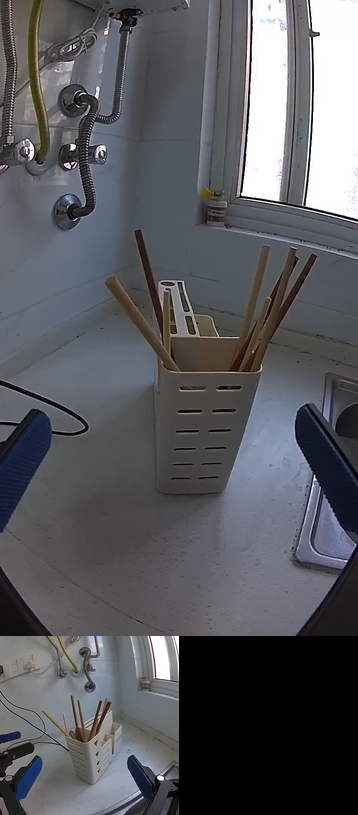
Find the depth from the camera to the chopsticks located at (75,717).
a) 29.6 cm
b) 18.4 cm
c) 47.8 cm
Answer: a)
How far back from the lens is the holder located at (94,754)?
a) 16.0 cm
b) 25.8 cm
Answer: b)
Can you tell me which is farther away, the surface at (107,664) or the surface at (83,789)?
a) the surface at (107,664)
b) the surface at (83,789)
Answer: a)
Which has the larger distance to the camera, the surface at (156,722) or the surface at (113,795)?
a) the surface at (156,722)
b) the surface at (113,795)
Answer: a)
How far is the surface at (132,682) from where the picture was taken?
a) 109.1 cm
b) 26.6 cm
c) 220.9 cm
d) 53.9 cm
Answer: d)
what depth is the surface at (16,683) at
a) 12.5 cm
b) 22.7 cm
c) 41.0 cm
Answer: c)
